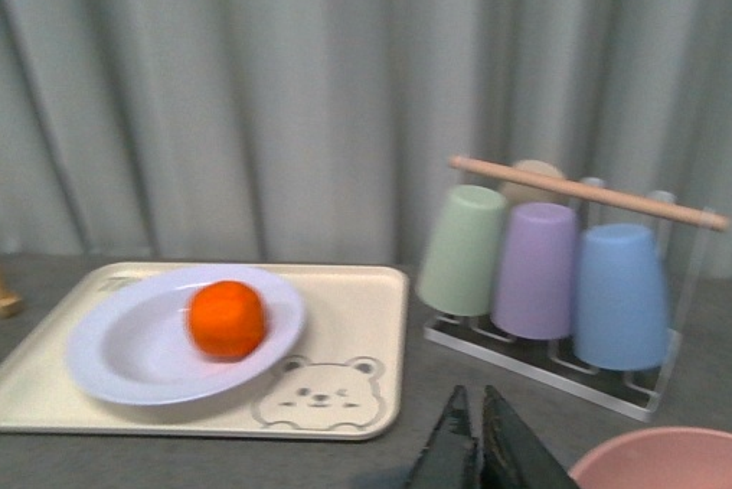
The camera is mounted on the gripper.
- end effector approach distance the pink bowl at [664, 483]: 0.181 metres
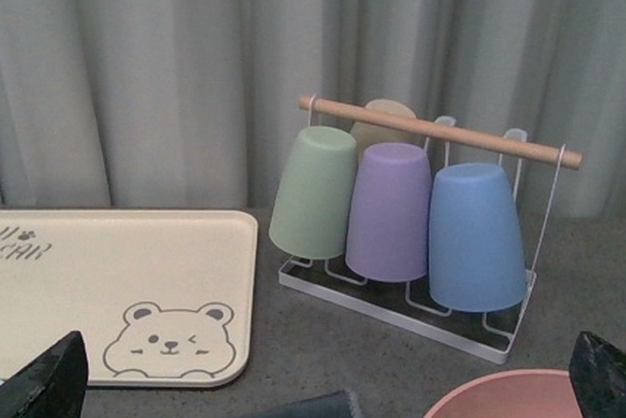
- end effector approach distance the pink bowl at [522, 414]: 0.185 metres
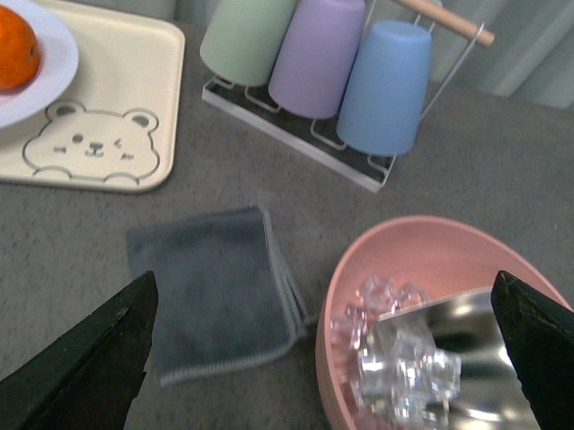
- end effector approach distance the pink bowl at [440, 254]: 0.182 metres
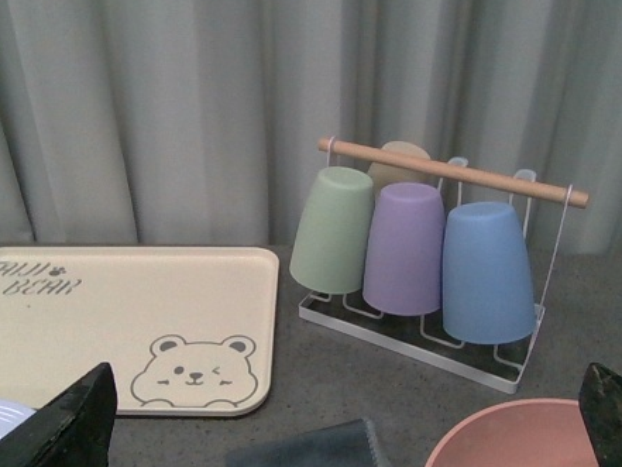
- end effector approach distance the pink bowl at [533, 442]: 0.186 metres
